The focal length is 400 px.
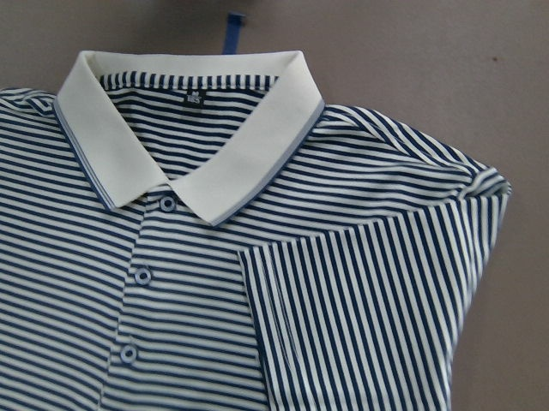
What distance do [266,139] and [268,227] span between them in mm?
59

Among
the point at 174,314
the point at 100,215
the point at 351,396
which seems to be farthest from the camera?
the point at 100,215

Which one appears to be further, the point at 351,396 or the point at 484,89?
the point at 484,89

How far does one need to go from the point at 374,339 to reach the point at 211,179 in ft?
0.474

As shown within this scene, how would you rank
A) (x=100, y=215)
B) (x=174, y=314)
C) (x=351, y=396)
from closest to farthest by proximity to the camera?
(x=351, y=396)
(x=174, y=314)
(x=100, y=215)

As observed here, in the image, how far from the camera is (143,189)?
0.875ft

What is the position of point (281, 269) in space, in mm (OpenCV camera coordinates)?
(4, 42, 254)

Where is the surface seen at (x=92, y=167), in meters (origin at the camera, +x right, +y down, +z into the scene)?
(-0.125, -0.025, 0.271)

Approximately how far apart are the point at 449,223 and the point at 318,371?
120mm

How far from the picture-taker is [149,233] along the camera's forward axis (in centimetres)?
26.2

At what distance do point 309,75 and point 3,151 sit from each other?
0.226 meters

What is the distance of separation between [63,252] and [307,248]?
0.536 ft

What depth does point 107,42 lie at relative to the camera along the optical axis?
30.1 cm

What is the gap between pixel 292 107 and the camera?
26.6cm

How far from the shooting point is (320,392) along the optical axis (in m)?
0.230

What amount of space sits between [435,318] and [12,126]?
1.042 ft

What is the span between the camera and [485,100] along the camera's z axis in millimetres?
270

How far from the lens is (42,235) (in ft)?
0.885

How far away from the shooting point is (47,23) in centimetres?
30.8

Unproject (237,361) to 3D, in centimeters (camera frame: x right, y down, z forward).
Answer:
(-2.4, 9.7, 24.3)

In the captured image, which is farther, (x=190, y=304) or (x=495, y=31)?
(x=495, y=31)

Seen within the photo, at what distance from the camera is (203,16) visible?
0.300m

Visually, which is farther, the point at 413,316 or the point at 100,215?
the point at 100,215
